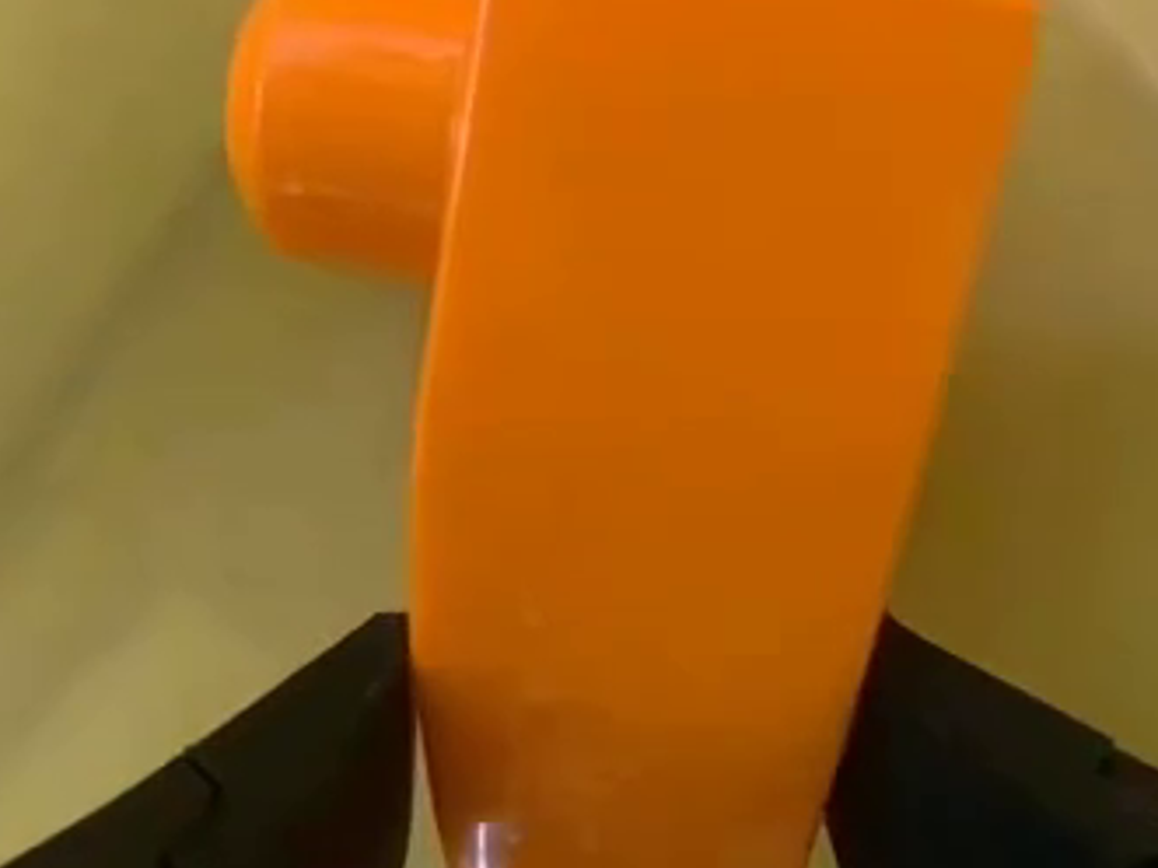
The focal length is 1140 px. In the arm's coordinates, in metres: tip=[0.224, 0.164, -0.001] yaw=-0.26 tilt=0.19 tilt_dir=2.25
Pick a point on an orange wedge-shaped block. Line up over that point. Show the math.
Orange wedge-shaped block: at (645, 127)
Going straight down, the gripper lands at: (614, 653)
Error right in the picture ~ 0.003 m
Error up in the picture ~ 0.047 m
Picture right, in the arm's axes = (cos(yaw), sin(yaw)) = (cos(-0.26), sin(-0.26)) = (0.966, -0.257)
Picture up, in the arm's axes = (-sin(yaw), cos(yaw)) = (0.257, 0.966)
Move = error right * picture right + error up * picture up = 0.003 * (0.966, -0.257) + 0.047 * (0.257, 0.966) = (0.015, 0.045) m
Target = tip + move = (0.224, 0.164) + (0.015, 0.045) = (0.239, 0.209) m
Distance to move = sqrt(0.015**2 + 0.045**2) = 0.047 m
Lined up to begin with (within 0.02 m)? 0.047 >= 0.02, so no
